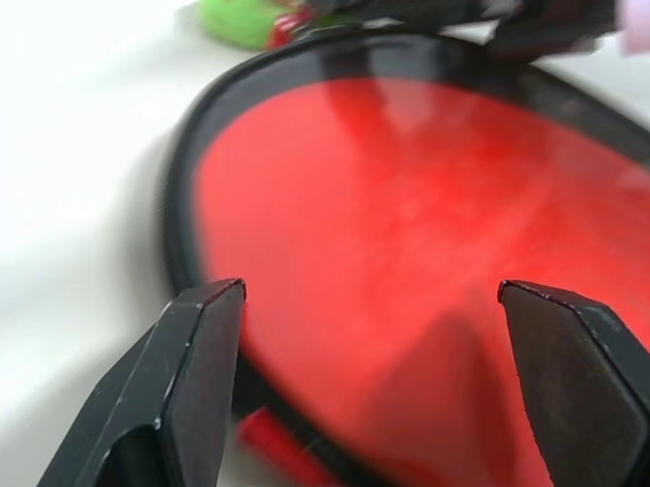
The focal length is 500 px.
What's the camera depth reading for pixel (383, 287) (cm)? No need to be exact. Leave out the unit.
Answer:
12
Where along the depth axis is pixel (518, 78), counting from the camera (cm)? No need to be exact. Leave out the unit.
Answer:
20
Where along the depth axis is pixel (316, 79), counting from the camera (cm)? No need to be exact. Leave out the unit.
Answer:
18
